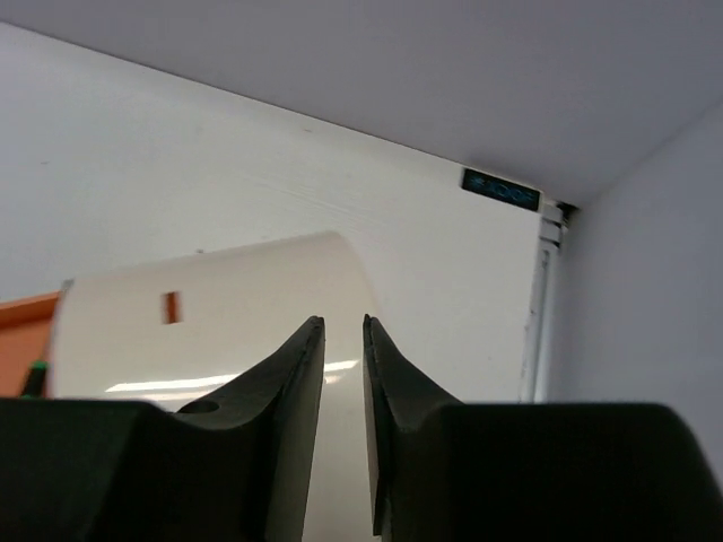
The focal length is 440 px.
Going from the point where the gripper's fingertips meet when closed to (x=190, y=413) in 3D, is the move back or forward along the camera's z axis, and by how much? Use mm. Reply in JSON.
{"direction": "back", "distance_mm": 78}

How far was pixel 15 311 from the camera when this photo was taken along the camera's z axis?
26.2 cm

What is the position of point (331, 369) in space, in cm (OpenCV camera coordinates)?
(-1.5, 4.7, 22.5)

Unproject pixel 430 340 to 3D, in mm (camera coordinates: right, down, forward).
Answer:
(78, 71, 498)

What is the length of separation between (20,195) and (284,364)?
0.535 meters

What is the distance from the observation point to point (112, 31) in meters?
0.517

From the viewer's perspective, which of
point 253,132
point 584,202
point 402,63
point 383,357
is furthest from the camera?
point 584,202

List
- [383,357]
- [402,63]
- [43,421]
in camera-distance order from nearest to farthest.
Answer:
1. [43,421]
2. [383,357]
3. [402,63]

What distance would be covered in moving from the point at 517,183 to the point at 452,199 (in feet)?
0.321

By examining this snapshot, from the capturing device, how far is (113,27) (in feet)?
1.684

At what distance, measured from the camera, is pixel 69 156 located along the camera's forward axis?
504mm

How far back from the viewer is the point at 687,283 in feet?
1.262

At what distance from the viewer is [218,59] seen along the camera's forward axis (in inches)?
20.38

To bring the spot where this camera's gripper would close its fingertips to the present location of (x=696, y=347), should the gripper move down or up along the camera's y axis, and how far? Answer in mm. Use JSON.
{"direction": "down", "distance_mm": 40}

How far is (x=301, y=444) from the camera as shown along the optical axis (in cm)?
9.4

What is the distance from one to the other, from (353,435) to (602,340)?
0.369 metres

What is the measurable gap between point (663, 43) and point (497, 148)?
0.636ft

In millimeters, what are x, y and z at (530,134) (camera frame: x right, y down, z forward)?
(194, -164, 506)

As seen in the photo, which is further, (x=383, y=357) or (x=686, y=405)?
(x=686, y=405)

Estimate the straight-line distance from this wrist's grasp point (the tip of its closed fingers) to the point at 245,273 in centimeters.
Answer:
12.1

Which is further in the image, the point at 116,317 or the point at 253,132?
the point at 253,132

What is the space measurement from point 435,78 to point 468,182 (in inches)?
5.92

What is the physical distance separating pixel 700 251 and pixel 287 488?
1.438 ft

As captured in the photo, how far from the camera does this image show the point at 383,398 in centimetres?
8.2

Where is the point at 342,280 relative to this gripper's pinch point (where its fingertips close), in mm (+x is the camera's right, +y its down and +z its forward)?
(-4, -15, 101)

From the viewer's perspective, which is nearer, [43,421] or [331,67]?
[43,421]

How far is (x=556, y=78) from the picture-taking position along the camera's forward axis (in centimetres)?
42.9
